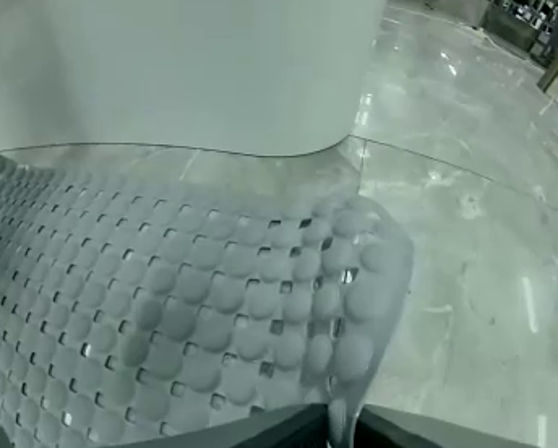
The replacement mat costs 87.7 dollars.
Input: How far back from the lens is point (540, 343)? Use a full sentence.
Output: From where the picture was taken, point (540, 343) is about 12.0 centimeters away.
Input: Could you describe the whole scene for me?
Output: A pale, bumpy mat with rows of small holes lies on a glossy, light-coloured floor, beside a large smooth white surface. The dark tips of a gripper are at the bottom, closed around or near the mat's edge. Some darker, cluttered items are visible in the top right corner.
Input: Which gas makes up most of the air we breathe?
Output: Nitrogen makes up most of the air we breathe.
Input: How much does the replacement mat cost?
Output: The replacement mat costs 87.7 dollars.
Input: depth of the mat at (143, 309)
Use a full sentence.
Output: Along the camera's viewing axis, the mat at (143, 309) is 16.7 centimeters out.
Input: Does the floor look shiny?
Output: Yes, it does.
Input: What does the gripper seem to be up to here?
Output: It seems to be grasping or moving the bumpy mat by its edge.
